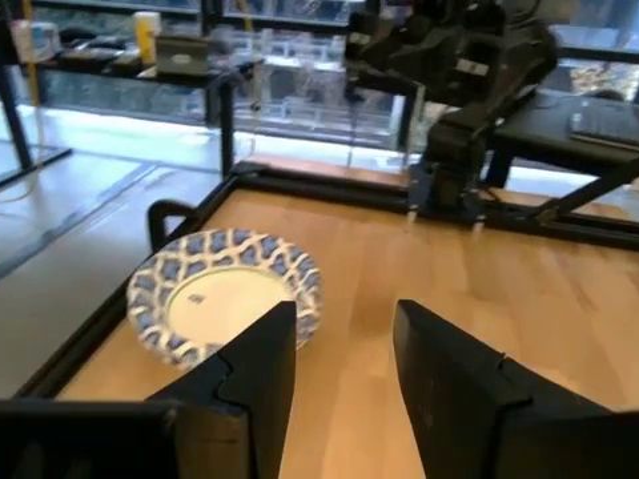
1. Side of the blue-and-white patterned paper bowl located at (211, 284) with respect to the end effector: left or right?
The answer is left.
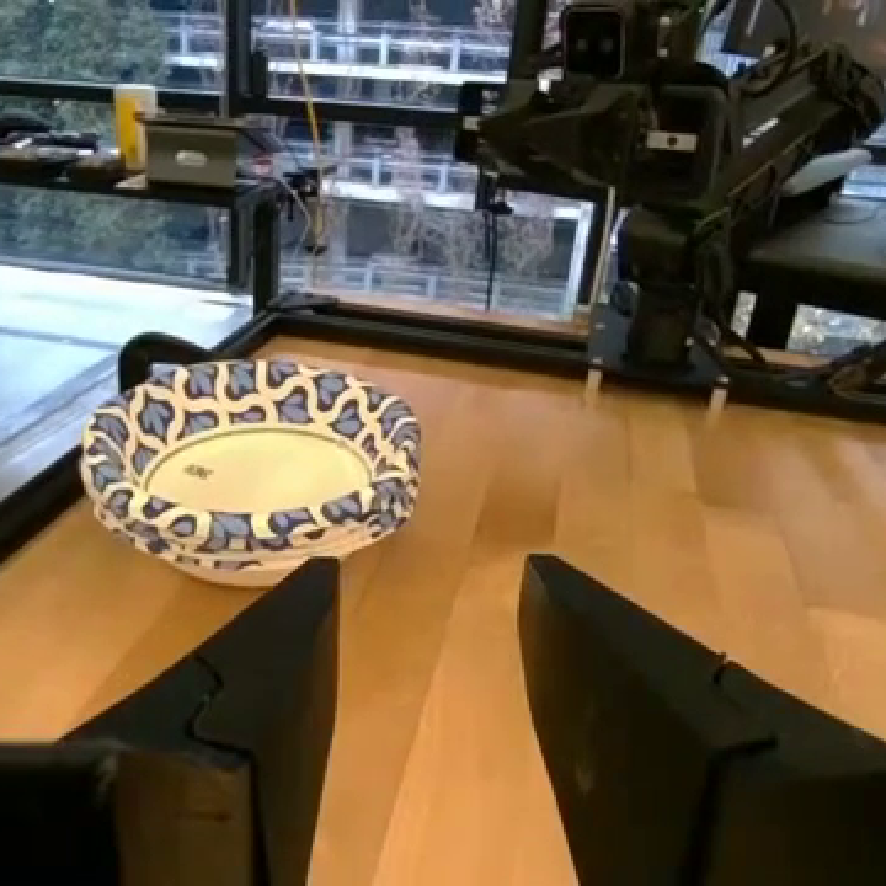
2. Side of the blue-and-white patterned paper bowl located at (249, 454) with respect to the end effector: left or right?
The answer is left.
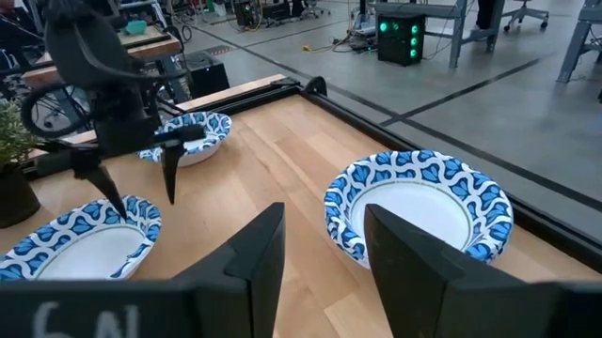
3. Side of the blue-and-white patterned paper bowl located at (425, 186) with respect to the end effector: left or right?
The answer is right.
